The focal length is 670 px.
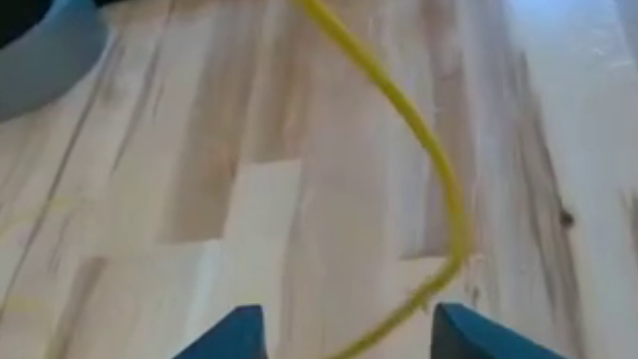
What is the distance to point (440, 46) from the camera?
43.6 cm

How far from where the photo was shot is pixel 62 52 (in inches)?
20.19

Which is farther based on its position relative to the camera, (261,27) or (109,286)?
(261,27)

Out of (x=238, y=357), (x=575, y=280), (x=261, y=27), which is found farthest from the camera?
(x=261, y=27)

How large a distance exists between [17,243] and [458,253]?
0.274 m

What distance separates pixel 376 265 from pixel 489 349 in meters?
0.243

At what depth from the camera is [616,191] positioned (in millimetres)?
321

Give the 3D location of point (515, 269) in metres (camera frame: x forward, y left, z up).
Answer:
(0.304, -0.088, -0.041)

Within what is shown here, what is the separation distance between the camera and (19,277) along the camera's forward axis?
0.387 metres

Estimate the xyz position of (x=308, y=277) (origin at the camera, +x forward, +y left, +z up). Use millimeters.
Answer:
(332, 6, -50)

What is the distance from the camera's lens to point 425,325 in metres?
0.296

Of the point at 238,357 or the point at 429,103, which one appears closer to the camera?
the point at 238,357

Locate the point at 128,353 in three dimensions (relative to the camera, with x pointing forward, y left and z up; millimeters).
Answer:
(327, 97, -89)

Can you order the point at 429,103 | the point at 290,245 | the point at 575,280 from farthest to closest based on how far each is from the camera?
the point at 429,103
the point at 290,245
the point at 575,280

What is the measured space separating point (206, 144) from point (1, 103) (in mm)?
197

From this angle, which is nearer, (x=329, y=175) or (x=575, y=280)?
(x=575, y=280)

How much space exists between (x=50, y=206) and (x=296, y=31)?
21.4 cm

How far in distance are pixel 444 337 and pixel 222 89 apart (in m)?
0.390

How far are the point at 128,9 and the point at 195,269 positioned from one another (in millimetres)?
331

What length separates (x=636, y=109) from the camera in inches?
13.94

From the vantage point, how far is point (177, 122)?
0.455m

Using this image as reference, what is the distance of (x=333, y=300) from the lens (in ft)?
1.043

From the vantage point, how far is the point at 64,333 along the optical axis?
1.139ft
